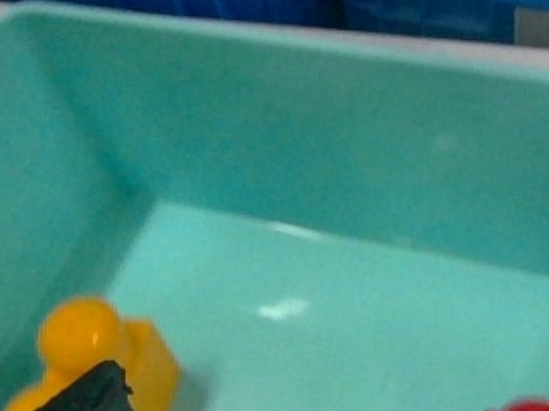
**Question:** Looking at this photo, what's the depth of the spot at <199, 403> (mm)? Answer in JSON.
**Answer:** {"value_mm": 304}

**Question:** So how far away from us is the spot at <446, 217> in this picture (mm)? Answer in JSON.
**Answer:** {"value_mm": 306}

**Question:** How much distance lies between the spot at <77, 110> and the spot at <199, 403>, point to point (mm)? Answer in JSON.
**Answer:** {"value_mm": 125}

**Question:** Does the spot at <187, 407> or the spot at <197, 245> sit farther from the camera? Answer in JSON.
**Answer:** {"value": "spot at <197, 245>"}

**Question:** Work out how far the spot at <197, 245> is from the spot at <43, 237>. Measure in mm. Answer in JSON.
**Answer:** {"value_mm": 60}

